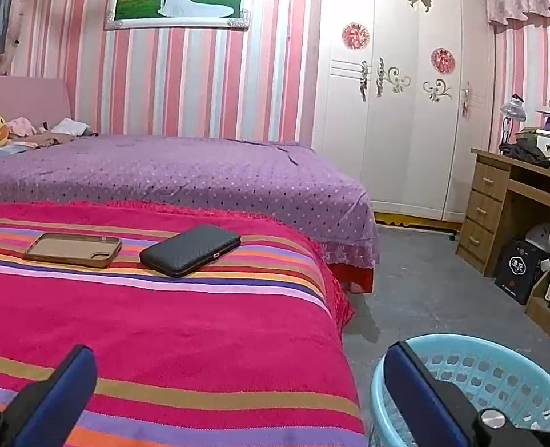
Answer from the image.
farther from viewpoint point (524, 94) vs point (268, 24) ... point (268, 24)
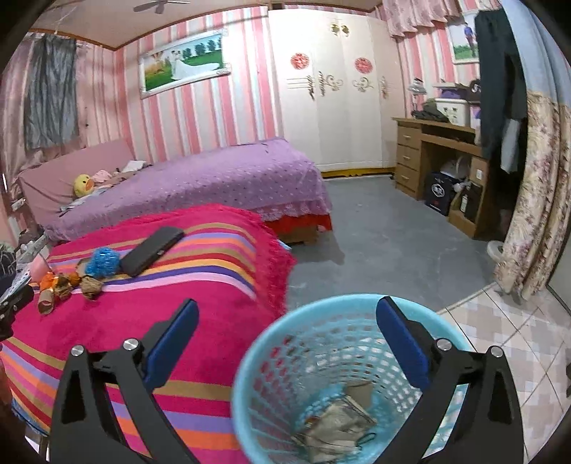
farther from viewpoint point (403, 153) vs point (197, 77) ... point (197, 77)
